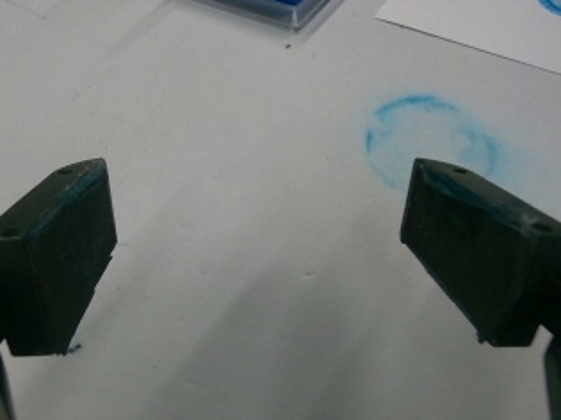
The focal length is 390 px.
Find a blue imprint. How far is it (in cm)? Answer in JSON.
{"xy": [421, 129], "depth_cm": 15.2}
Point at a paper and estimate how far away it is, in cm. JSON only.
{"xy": [549, 31], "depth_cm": 16.4}
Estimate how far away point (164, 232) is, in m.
0.149
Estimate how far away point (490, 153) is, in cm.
14.1
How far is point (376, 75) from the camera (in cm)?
17.0
